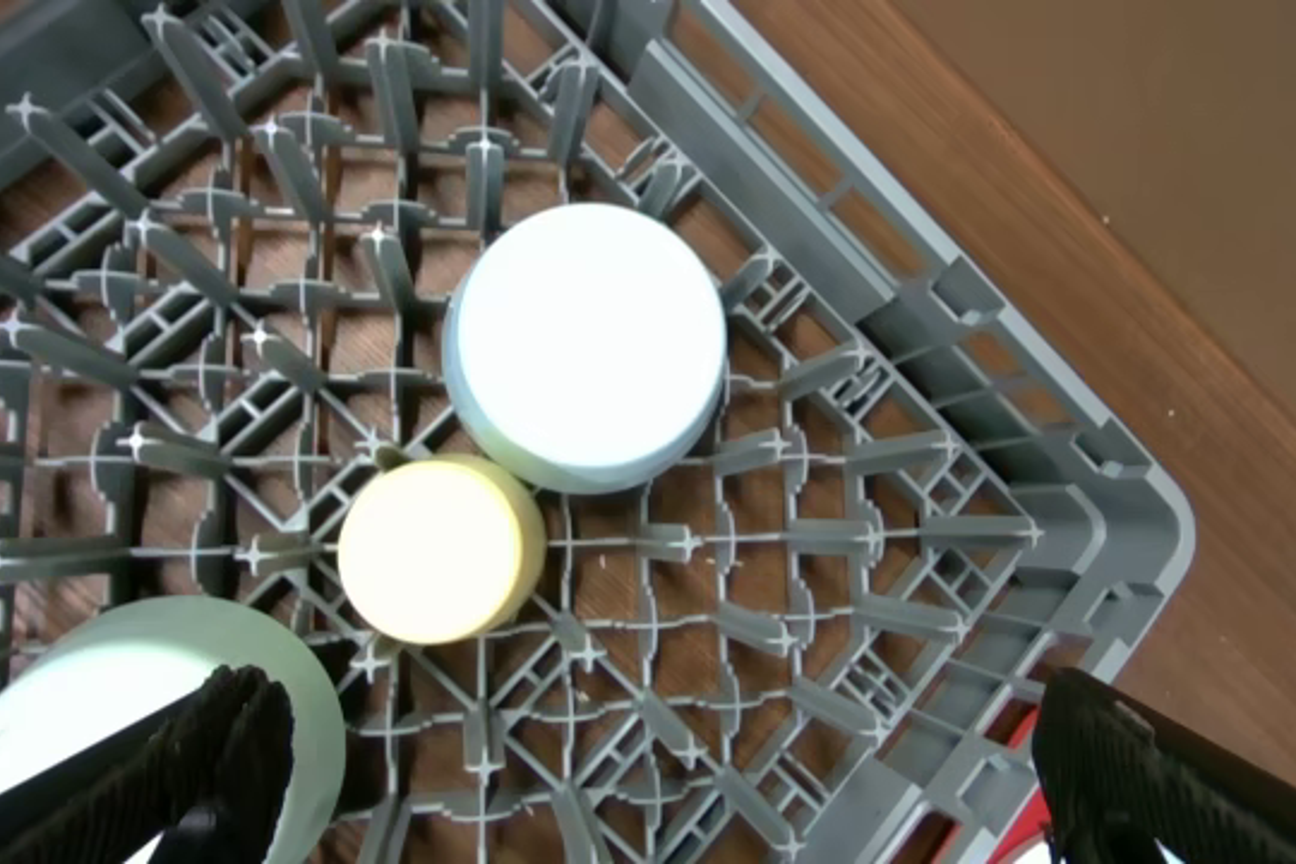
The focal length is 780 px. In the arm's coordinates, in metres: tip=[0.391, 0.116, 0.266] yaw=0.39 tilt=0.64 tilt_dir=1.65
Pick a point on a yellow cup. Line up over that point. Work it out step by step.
Yellow cup: at (440, 550)
Spot straight below the gripper: (529, 591)
Offset right in the picture ≈ -0.035 m
Offset up in the picture ≈ 0.019 m
Picture right, in the arm's axes = (cos(yaw), sin(yaw)) = (cos(0.39), sin(0.39)) = (0.925, 0.380)
Picture up, in the arm's axes = (-sin(yaw), cos(yaw)) = (-0.380, 0.925)
Move = offset right * picture right + offset up * picture up = -0.035 * (0.925, 0.380) + 0.019 * (-0.380, 0.925) = (-0.040, 0.004) m
New position = tip + move = (0.391, 0.116) + (-0.040, 0.004) = (0.351, 0.120) m
Distance to move = sqrt((-0.040)^2 + 0.004^2) = 0.040 m
Lined up to begin with (within 0.02 m)? 0.040 >= 0.02, so no
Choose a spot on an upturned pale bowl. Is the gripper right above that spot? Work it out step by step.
Upturned pale bowl: at (586, 342)
Spot straight below the gripper: (529, 591)
Offset right in the picture ≈ 0.013 m
Offset up in the picture ≈ 0.094 m
Picture right, in the arm's axes = (cos(yaw), sin(yaw)) = (cos(0.39), sin(0.39)) = (0.925, 0.380)
Picture up, in the arm's axes = (-sin(yaw), cos(yaw)) = (-0.380, 0.925)
Move = offset right * picture right + offset up * picture up = 0.013 * (0.925, 0.380) + 0.094 * (-0.380, 0.925) = (-0.024, 0.092) m
New position = tip + move = (0.391, 0.116) + (-0.024, 0.092) = (0.367, 0.208) m
Distance to move = sqrt((-0.024)^2 + 0.092^2) = 0.095 m
Lined up (within 0.02 m)? 0.095 >= 0.02, so no
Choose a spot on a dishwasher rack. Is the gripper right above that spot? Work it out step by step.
Dishwasher rack: at (1023, 483)
Spot straight below the gripper: (529, 591)
Offset right in the picture ≈ 0.248 m
Offset up in the picture ≈ 0.054 m
Picture right, in the arm's axes = (cos(yaw), sin(yaw)) = (cos(0.39), sin(0.39)) = (0.925, 0.380)
Picture up, in the arm's axes = (-sin(yaw), cos(yaw)) = (-0.380, 0.925)
Move = offset right * picture right + offset up * picture up = 0.248 * (0.925, 0.380) + 0.054 * (-0.380, 0.925) = (0.209, 0.144) m
New position = tip + move = (0.391, 0.116) + (0.209, 0.144) = (0.600, 0.260) m
Distance to move = sqrt(0.209^2 + 0.144^2) = 0.254 m
Lined up (within 0.02 m)? 0.254 >= 0.02, so no
